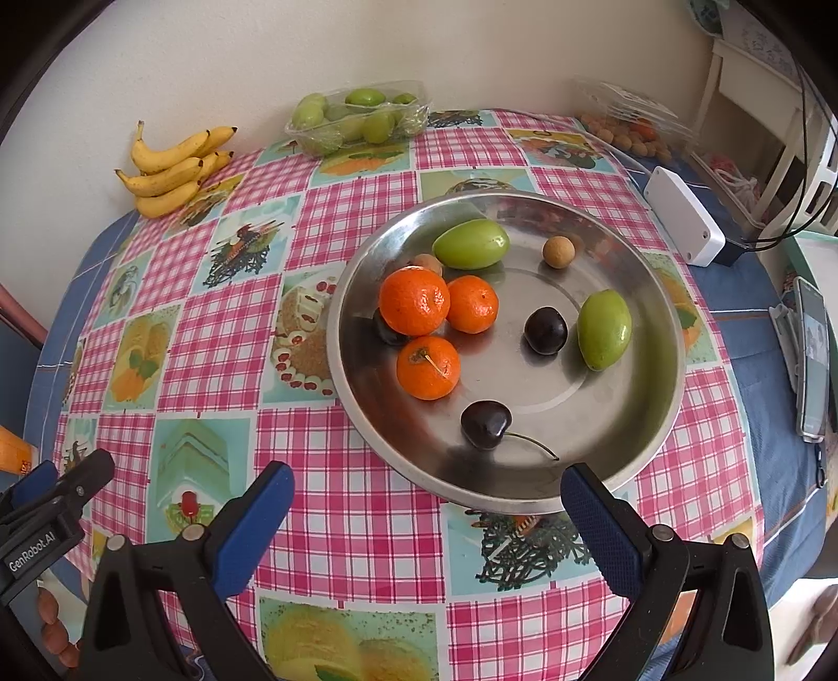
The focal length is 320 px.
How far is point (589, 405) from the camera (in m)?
0.19
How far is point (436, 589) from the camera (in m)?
0.15
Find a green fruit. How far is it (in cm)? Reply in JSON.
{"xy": [603, 327], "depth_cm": 17.1}
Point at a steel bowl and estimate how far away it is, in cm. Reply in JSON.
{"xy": [609, 419], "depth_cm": 17.9}
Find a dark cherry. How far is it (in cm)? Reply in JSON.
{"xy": [545, 329], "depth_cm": 18.9}
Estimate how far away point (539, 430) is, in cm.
18.4
